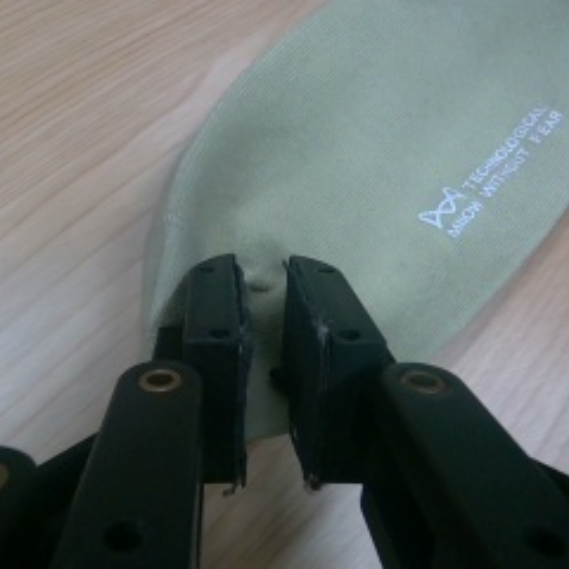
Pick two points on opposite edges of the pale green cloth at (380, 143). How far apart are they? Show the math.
True size ≈ 7.5 cm
Edge pixels: (278, 46), (514, 269)
Size in the image = sqrt((514 - 278)^2 + (269 - 46)^2) = 325 px
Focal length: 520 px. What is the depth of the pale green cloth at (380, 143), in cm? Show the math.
Distance from the camera = focal length * true size / size in the image = 520 * 7.5 / 325 = 12.0 cm
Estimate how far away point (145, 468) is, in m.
0.056
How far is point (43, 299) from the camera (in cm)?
11.7
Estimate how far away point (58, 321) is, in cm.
11.5
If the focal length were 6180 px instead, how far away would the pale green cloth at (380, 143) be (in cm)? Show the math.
Distance from the camera = focal length * true size / size in the image = 6180 * 7.5 / 325 = 142.6 cm
